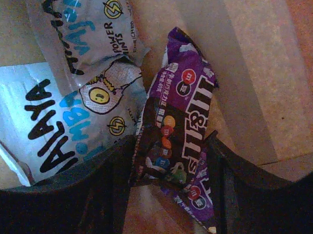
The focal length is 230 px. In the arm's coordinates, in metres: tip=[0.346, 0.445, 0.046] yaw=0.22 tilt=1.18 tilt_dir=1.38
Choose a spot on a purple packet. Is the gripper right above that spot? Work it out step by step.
Purple packet: pixel (175, 142)
Where the gripper would land: (174, 138)
Gap right in the picture ≈ -0.007 m
Gap up in the picture ≈ -0.003 m
Picture right, in the arm's axes = (cos(yaw), sin(yaw)) = (cos(0.22), sin(0.22)) = (0.976, 0.218)
Picture up, in the arm's axes = (-sin(yaw), cos(yaw)) = (-0.218, 0.976)
Move = gap right × picture right + gap up × picture up = -0.007 × (0.976, 0.218) + (-0.003) × (-0.218, 0.976) = (-0.006, -0.004) m
New position = tip + move = (0.346, 0.445) + (-0.006, -0.004) = (0.340, 0.441) m
Distance to move = √((-0.006)² + (-0.004)²) = 0.007 m
Lined up (within 0.02 m)? 0.007 < 0.02, so yes
